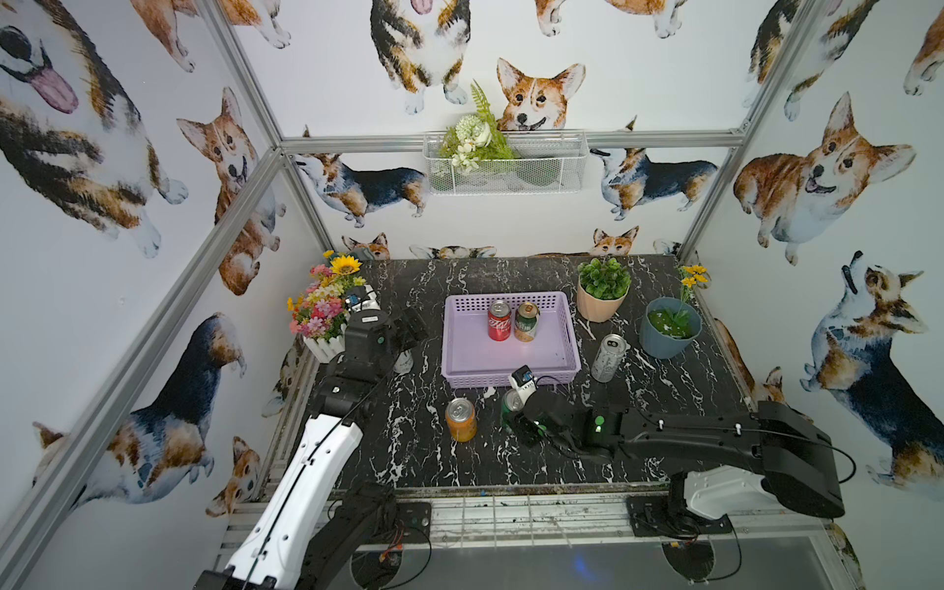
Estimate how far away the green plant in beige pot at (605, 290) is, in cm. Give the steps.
Real span ≈ 18.2 cm
Endpoints: (603, 258), (607, 321)
Span in pixels = √((607 − 603)² + (321 − 258)²) = 63 px
Focal length ≈ 370 px
Depth = focal length × real span / span in pixels = 370 × 18.2 / 63 = 106.9 cm
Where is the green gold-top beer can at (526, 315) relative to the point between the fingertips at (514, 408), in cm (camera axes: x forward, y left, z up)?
14.8, -4.1, 19.3
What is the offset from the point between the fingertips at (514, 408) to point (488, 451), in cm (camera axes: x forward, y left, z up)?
3.8, 5.7, -11.1
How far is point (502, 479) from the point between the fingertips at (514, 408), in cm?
15.9
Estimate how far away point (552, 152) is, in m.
0.954
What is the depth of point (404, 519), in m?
0.754
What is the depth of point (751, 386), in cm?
98.3
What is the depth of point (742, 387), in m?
0.999
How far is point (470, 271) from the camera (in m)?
1.217
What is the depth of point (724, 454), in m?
0.470
